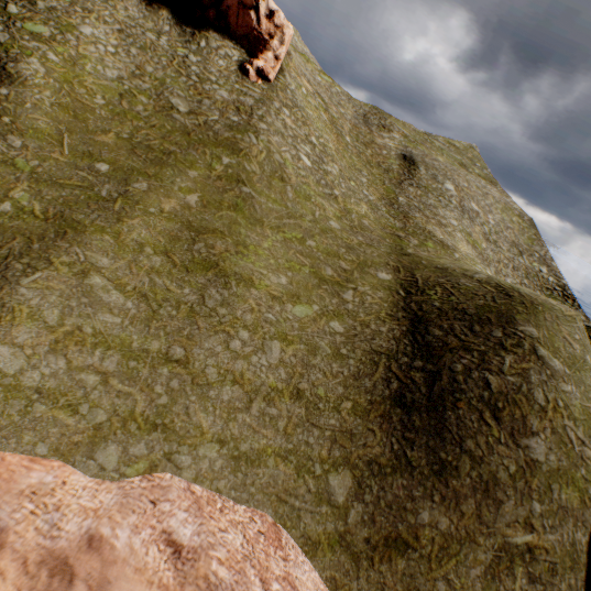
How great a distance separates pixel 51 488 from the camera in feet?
41.5

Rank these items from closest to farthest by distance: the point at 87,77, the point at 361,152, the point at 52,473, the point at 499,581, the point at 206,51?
the point at 52,473
the point at 499,581
the point at 87,77
the point at 206,51
the point at 361,152

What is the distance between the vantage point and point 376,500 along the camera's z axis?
1657cm

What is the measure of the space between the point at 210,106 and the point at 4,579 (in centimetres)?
3287

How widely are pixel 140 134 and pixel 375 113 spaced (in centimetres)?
4497

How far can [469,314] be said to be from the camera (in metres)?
22.8

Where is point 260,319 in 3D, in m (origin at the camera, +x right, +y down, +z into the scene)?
(-2.02, 1.42, 20.72)

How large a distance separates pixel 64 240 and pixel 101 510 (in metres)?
13.3

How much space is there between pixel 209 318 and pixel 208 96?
77.3ft

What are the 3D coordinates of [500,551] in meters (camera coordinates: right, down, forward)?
(9.73, 12.16, 16.20)

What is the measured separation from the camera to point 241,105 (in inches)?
1312

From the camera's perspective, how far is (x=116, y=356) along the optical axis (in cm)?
1661

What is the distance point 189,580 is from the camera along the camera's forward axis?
11961mm

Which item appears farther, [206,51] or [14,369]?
[206,51]

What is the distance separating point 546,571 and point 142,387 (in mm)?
21008

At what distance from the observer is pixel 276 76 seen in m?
39.4

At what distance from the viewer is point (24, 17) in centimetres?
2801

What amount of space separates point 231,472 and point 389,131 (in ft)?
183

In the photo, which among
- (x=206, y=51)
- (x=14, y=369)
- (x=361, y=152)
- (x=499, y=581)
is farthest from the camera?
(x=361, y=152)

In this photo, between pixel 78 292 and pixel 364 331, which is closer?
pixel 78 292

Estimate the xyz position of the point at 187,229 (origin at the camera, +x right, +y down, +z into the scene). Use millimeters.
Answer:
(-6819, -4207, 22794)

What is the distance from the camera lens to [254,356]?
63.3ft

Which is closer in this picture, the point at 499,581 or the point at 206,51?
the point at 499,581
